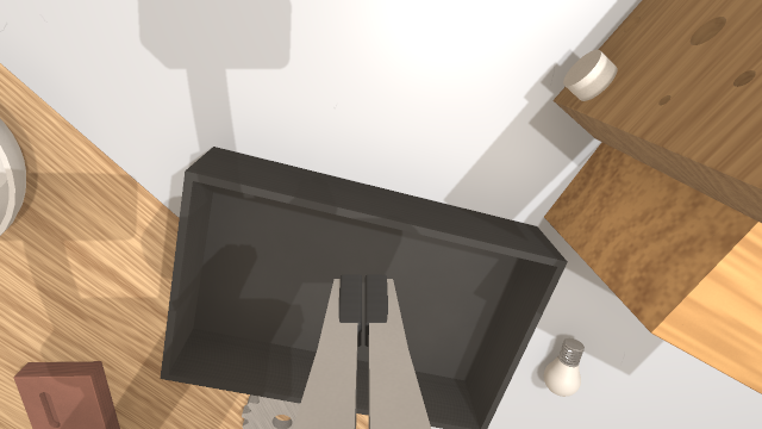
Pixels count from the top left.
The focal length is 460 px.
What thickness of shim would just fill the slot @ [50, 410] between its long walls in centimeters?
around 0.7 cm

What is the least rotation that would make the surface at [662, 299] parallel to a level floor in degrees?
around 90°

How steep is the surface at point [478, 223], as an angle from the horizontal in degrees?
around 90°

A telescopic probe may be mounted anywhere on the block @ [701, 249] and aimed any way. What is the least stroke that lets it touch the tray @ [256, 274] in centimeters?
around 0.7 cm

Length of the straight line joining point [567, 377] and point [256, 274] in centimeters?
around 21.9 cm

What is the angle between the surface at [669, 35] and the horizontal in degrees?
around 90°

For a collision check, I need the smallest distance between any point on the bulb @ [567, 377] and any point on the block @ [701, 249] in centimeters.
around 5.9 cm

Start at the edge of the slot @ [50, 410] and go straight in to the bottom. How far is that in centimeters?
around 0.5 cm

